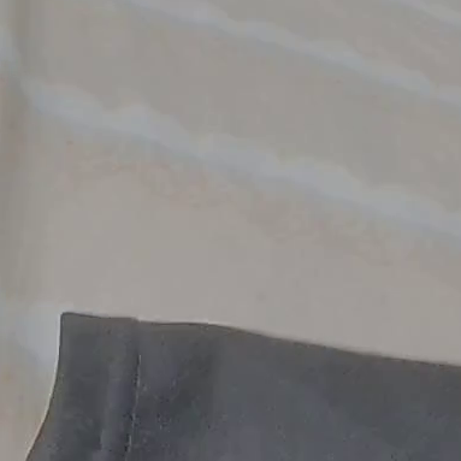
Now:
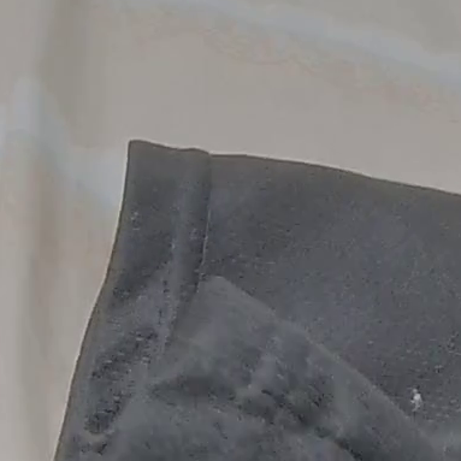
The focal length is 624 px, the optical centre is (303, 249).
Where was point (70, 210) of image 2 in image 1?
[1, 372]
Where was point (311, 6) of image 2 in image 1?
[251, 138]
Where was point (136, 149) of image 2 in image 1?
[69, 322]
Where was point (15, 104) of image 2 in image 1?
out of view
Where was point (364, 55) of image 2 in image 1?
[300, 194]
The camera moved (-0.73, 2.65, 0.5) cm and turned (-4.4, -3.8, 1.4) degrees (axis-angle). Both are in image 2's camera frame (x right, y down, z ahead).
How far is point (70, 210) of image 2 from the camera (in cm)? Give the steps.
In image 1: (1, 372)
Lens distortion: too large to triangulate
Depth by eye ≈ 12.7 cm
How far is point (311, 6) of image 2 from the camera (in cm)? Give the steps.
In image 1: (251, 138)
Lens distortion: too large to triangulate
Depth by eye ≈ 19.2 cm
